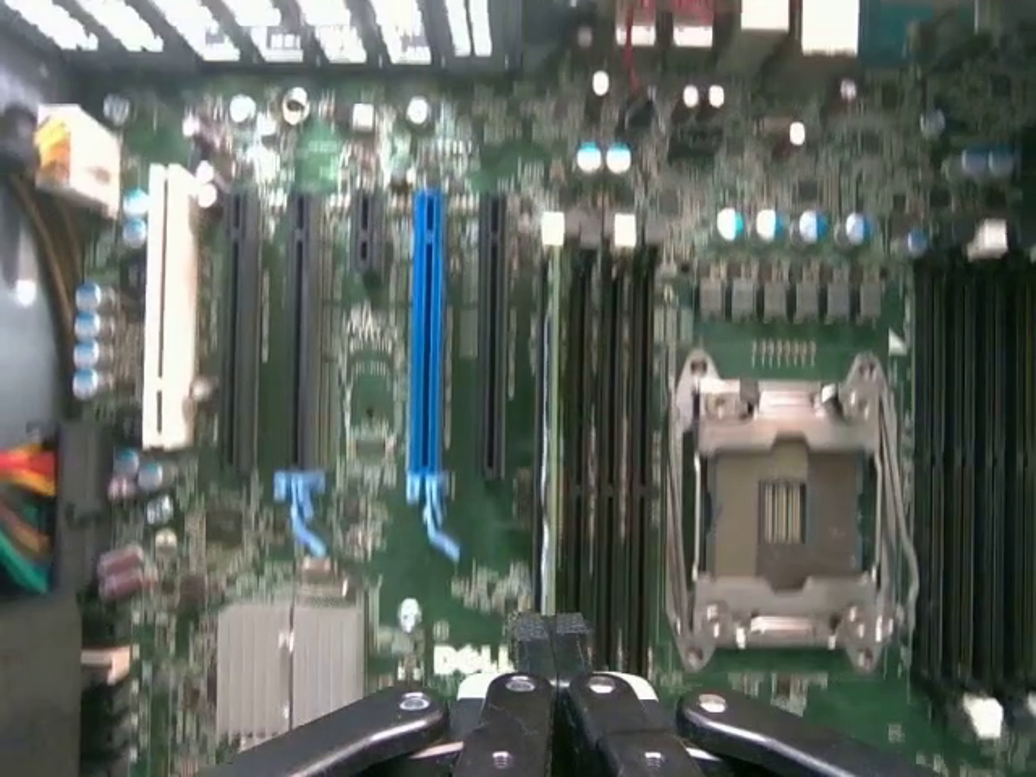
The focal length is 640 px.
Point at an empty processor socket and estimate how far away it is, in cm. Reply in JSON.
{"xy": [784, 512], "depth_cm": 20.5}
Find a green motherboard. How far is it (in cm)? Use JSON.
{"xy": [373, 423], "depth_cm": 20.8}
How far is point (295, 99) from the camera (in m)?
0.21
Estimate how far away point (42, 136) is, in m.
0.18
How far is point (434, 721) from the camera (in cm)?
8.6
